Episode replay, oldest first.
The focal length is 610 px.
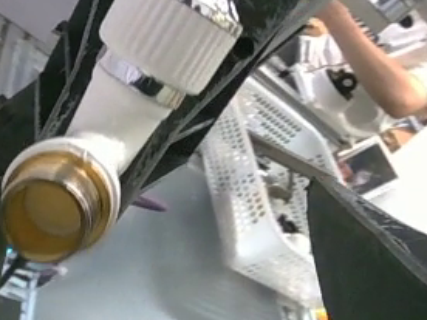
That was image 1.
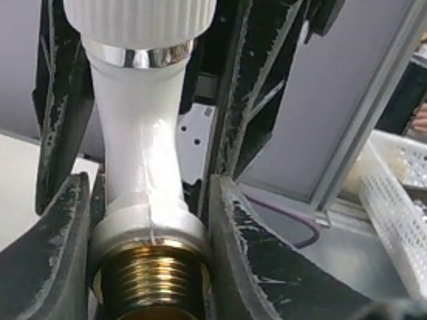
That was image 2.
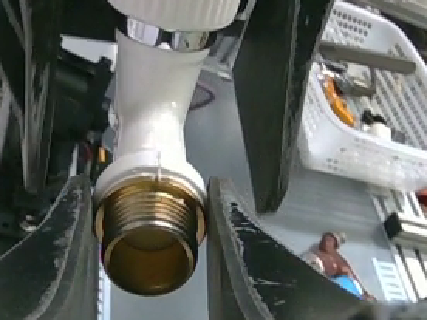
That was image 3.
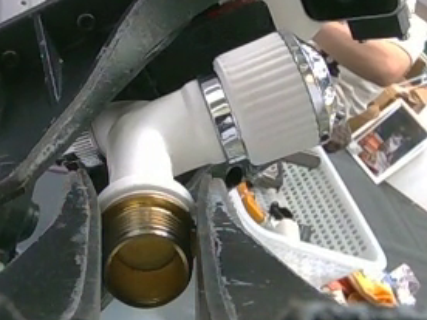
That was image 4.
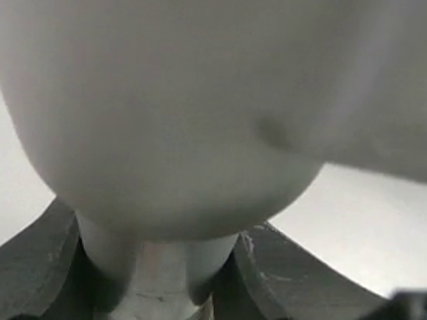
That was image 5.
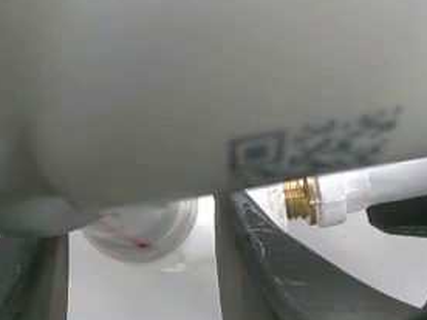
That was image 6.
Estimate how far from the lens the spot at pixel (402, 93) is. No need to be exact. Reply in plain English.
Approximately 7 cm.

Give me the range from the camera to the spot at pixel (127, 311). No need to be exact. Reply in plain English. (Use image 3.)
55 cm from the camera.

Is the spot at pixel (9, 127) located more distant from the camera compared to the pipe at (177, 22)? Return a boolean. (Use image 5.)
True

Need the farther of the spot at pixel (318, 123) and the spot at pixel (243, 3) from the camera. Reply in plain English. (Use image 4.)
The spot at pixel (243, 3) is further away.

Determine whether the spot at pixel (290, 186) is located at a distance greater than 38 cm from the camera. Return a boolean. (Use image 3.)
True

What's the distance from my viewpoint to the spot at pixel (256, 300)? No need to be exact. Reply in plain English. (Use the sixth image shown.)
The camera is 8 cm from the spot at pixel (256, 300).

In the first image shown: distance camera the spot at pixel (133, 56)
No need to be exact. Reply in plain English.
Roughly 17 cm from the viewpoint.

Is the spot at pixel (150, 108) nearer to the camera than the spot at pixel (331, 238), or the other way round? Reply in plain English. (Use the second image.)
The spot at pixel (150, 108) is in front.

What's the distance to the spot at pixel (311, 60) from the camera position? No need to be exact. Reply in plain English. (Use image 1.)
Maybe 150 cm.

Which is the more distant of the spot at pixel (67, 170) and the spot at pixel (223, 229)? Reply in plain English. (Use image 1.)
My answer is the spot at pixel (223, 229).

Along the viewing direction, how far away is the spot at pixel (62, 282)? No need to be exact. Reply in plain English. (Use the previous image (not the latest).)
It's roughly 9 cm from the lens.

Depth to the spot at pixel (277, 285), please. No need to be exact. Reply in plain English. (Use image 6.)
Looks like 8 cm.

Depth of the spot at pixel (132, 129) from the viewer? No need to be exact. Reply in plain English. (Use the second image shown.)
14 cm or so.

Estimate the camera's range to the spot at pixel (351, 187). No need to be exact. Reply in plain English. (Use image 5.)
About 54 cm.

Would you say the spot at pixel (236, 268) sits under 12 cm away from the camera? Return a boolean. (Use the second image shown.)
True

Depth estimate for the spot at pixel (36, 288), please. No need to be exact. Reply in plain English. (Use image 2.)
The depth is 8 cm.

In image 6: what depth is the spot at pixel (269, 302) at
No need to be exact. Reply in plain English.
Its depth is about 8 cm.

